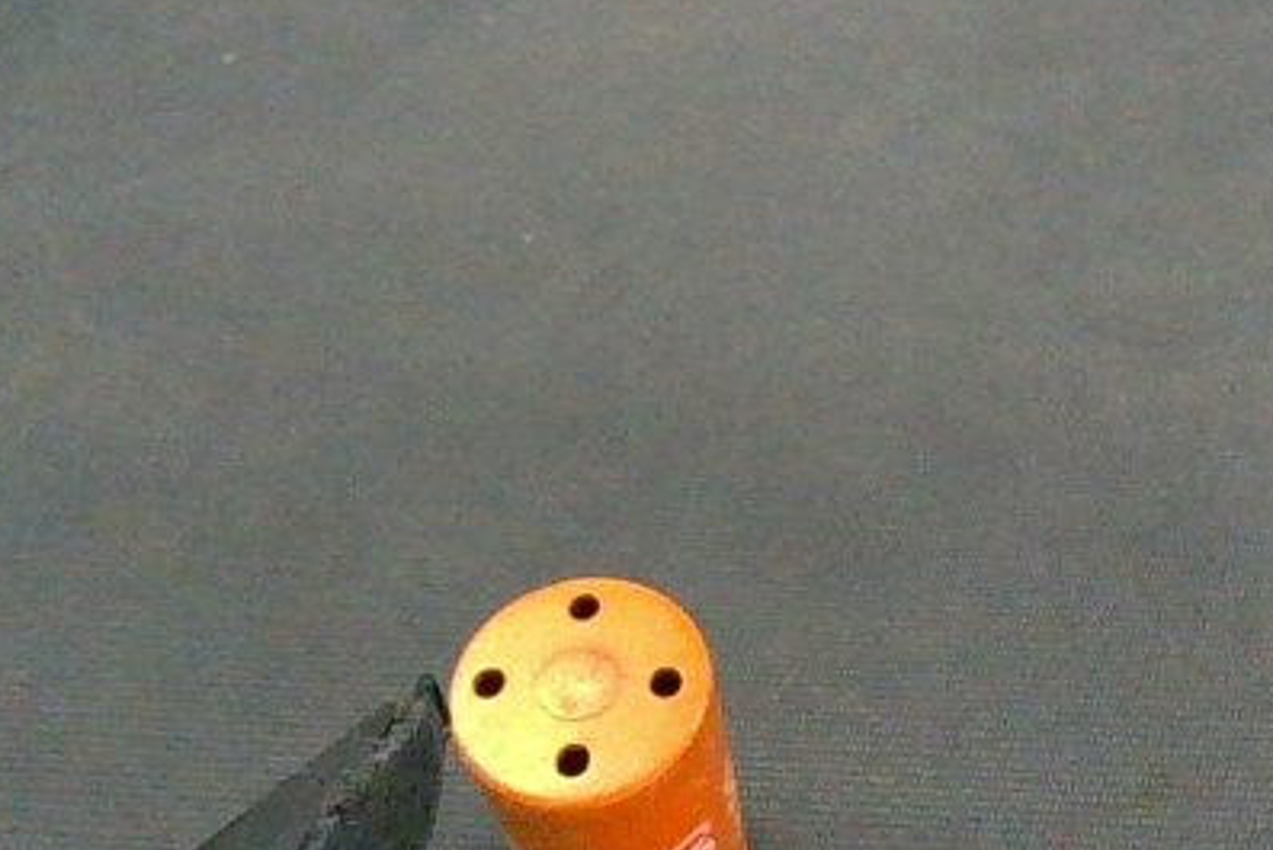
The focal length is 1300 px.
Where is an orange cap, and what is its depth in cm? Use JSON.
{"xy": [585, 710], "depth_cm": 22.1}
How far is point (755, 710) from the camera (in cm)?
30.9
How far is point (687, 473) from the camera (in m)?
0.36
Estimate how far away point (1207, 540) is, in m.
0.34
